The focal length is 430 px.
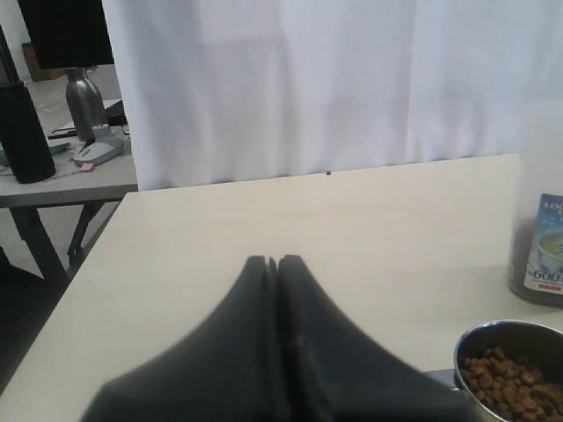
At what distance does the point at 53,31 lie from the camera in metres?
0.848

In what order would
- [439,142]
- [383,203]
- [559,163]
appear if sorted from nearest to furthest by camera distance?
[559,163], [383,203], [439,142]

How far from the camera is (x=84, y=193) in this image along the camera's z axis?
31.15 inches

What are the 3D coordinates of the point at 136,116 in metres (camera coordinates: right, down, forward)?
(-0.209, -0.109, 0.637)

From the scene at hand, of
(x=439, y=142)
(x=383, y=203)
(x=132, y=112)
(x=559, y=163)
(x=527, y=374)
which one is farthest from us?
(x=439, y=142)

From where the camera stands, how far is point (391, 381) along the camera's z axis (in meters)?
0.062

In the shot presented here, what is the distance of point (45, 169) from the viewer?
840 millimetres

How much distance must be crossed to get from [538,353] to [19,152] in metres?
0.848

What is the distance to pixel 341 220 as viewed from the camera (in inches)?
21.95

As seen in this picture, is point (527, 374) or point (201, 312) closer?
point (527, 374)

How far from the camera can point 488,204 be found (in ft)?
1.835

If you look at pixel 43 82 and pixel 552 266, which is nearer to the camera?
pixel 552 266

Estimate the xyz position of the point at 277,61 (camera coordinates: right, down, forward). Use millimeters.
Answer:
(-3, -181, 606)

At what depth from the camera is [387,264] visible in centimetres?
46.8

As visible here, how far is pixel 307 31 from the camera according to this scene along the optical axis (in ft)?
1.939

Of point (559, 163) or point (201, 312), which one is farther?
point (201, 312)

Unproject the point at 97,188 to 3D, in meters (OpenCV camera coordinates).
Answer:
(-0.329, -0.005, 0.788)

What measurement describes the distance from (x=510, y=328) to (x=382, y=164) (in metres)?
0.430

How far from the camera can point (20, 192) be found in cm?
79.5

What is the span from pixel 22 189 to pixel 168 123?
0.362m

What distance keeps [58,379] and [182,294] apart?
0.131 meters

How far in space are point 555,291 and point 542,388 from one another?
0.489 ft

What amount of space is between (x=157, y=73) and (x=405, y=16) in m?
0.348
